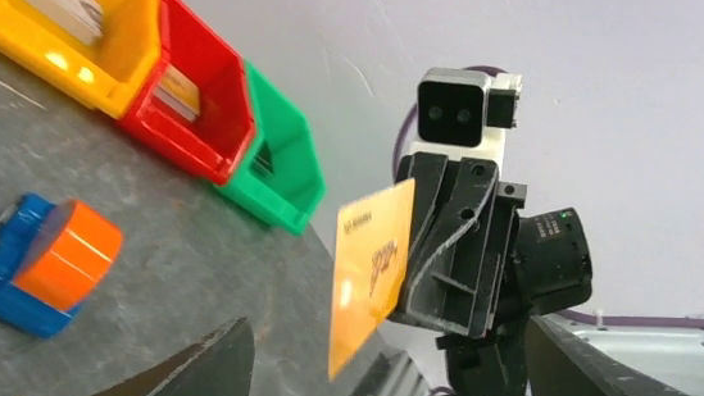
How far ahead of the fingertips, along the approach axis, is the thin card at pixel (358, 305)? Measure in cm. I'd say 2.7 cm.
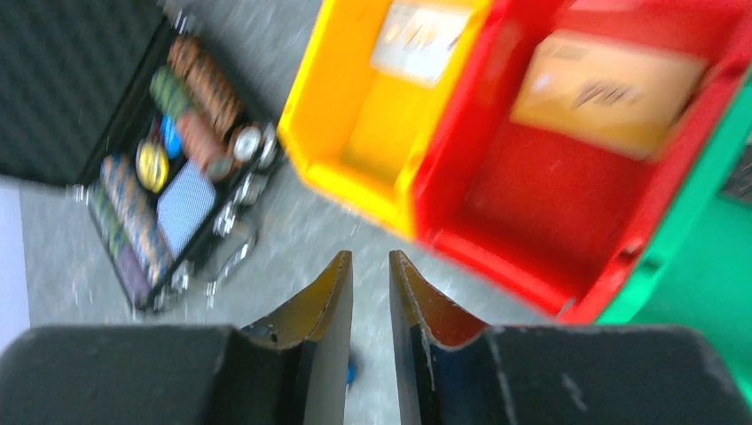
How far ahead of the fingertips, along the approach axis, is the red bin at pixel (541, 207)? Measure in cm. I'd say 9.1 cm.
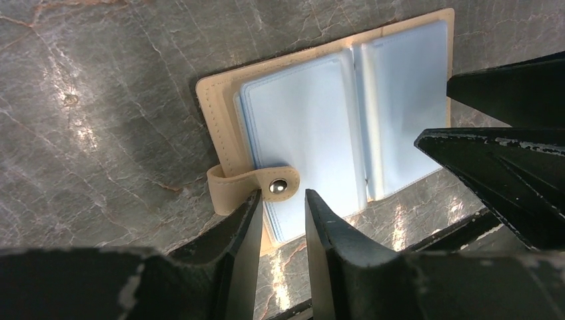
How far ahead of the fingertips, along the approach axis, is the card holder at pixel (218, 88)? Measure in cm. I'd say 2.4 cm.
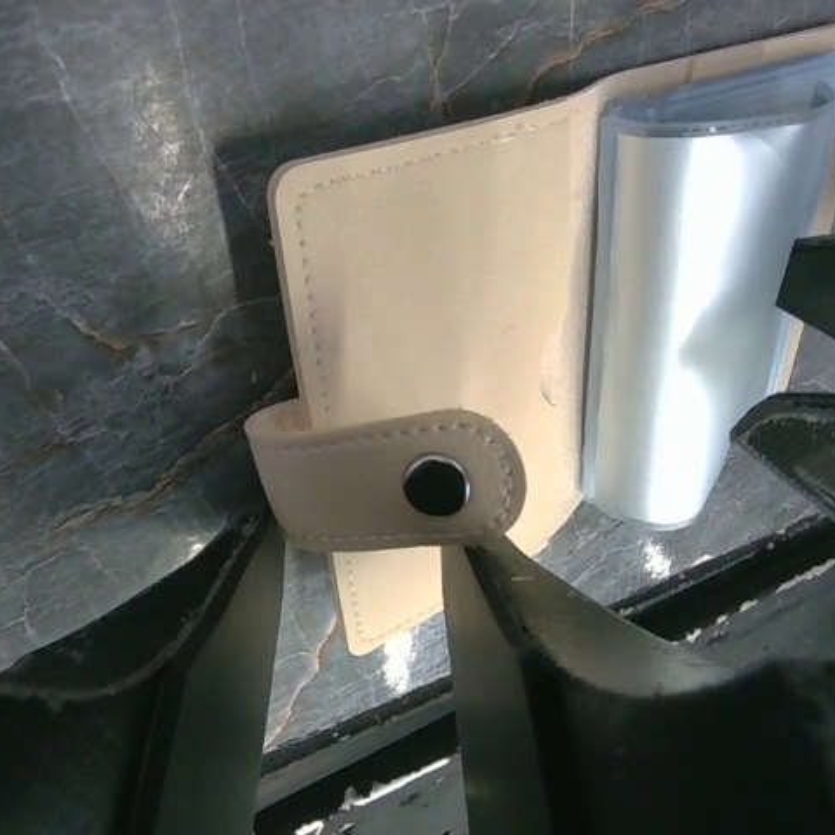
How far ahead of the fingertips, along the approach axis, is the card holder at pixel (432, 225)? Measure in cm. I'd say 3.0 cm.
